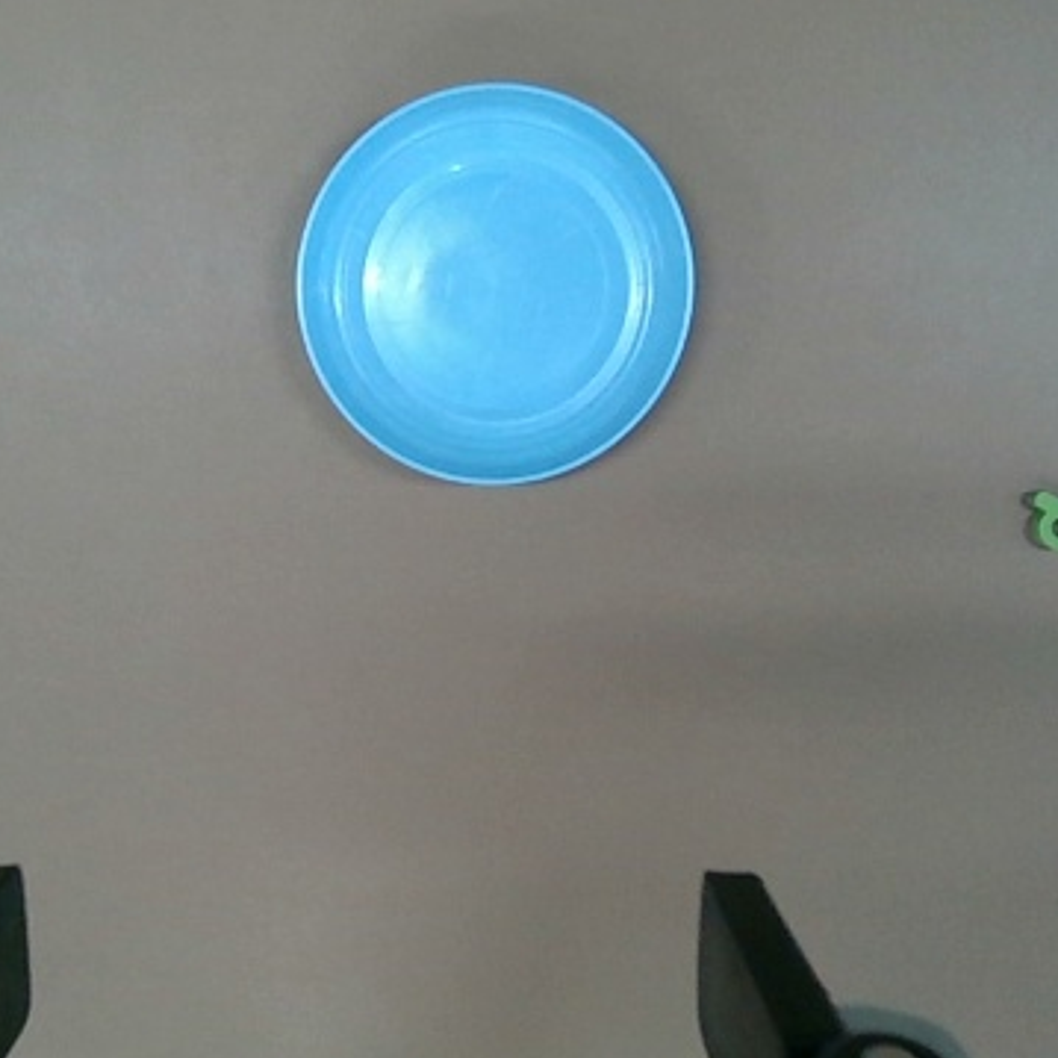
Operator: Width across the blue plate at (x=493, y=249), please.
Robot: Around 20.0 centimetres, I'd say.
